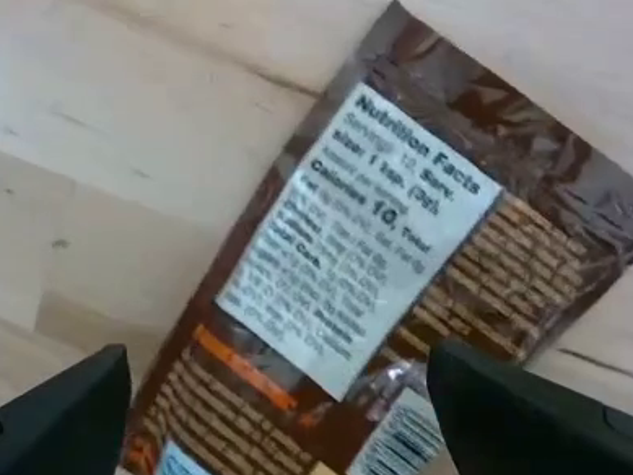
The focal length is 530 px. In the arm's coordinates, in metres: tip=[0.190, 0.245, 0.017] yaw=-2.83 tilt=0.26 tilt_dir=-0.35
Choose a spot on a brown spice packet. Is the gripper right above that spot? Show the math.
Brown spice packet: pixel (375, 252)
Where the gripper would land: (295, 355)
Error right in the image ≈ 0.017 m
Error up in the image ≈ 0.022 m
Image right, in the arm's axes = (cos(yaw), sin(yaw)) = (cos(-2.83), sin(-2.83)) = (-0.952, -0.307)
Image up, in the arm's axes = (-sin(yaw), cos(yaw)) = (0.307, -0.952)
Move = error right * image right + error up * image up = 0.017 * (-0.952, -0.307) + 0.022 * (0.307, -0.952) = (-0.009, -0.026) m
Goal = tip + move = (0.190, 0.245) + (-0.009, -0.026) = (0.181, 0.219) m
Length of the move = sqrt((-0.009)^2 + (-0.026)^2) = 0.028 m
Lined up (within 0.02 m)? 0.028 >= 0.02, so no
